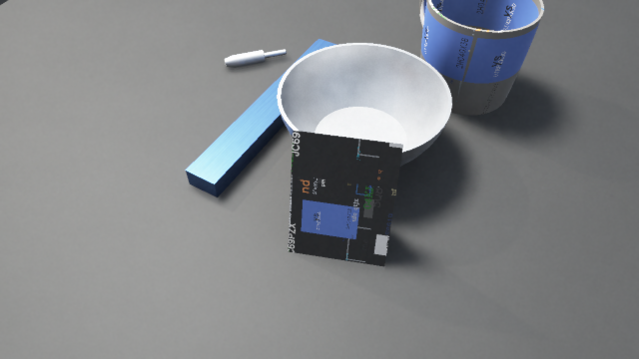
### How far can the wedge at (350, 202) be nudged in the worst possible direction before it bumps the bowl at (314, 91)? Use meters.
0.012 meters

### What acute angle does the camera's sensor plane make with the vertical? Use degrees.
49°

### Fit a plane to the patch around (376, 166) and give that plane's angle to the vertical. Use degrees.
20°

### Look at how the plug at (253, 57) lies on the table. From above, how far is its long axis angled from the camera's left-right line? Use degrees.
17°

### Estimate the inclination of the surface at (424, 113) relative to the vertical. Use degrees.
33°

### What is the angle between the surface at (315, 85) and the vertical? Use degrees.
30°

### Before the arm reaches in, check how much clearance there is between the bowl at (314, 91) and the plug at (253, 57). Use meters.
0.066 meters

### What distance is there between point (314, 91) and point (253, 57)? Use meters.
0.076 meters

